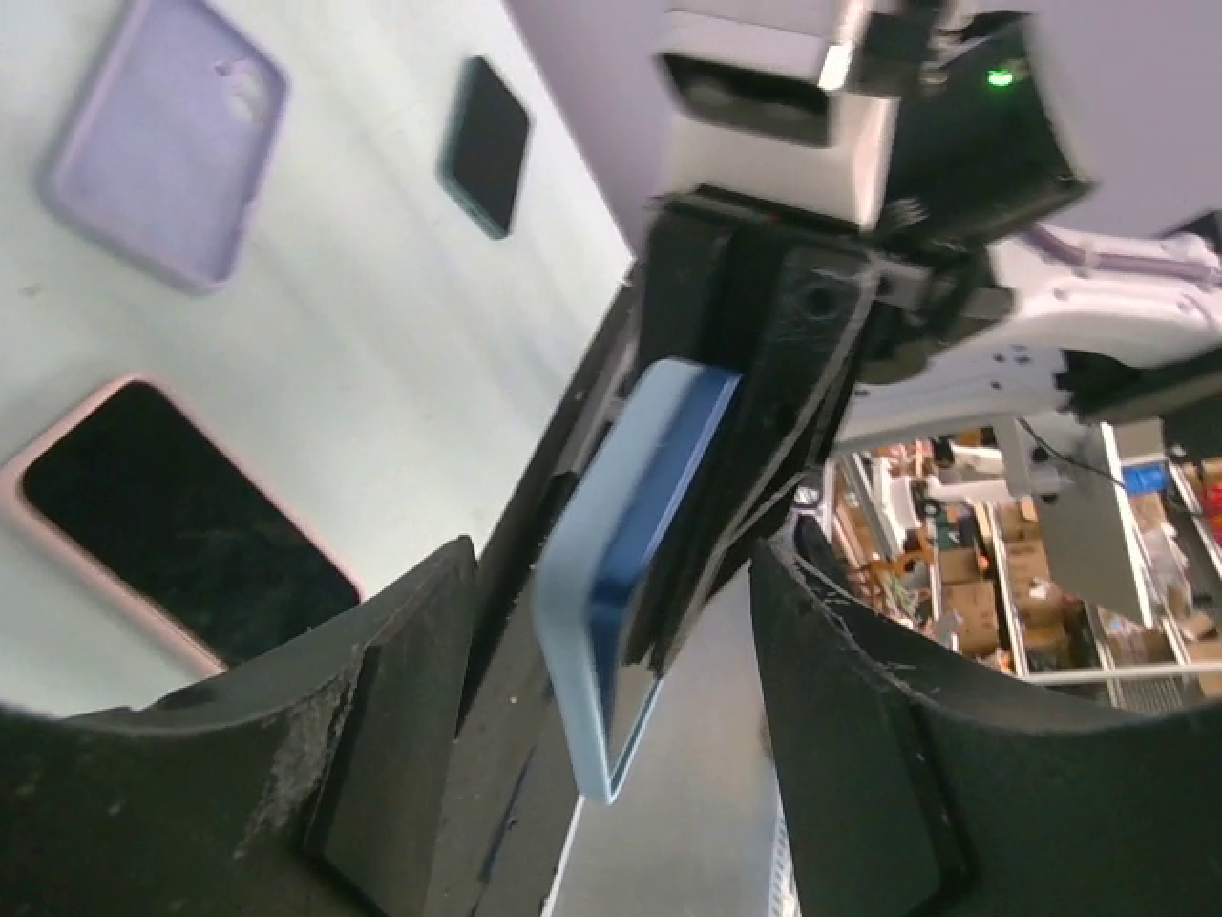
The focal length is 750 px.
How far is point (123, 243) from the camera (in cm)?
30.9
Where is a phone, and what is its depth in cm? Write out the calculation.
Location: (125, 488)
Endpoints: (117, 602), (242, 474)
Span in the image = sqrt((242 - 117)^2 + (602 - 474)^2) = 179 px
Real span ≈ 7.1 cm
Depth = focal length * real span / span in the image = 750 * 7.1 / 179 = 29.7 cm
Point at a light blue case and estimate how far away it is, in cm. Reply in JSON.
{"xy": [608, 533], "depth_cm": 15.0}
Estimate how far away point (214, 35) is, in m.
0.370
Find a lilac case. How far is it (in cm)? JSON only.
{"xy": [163, 157], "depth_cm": 33.3}
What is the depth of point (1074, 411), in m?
0.491
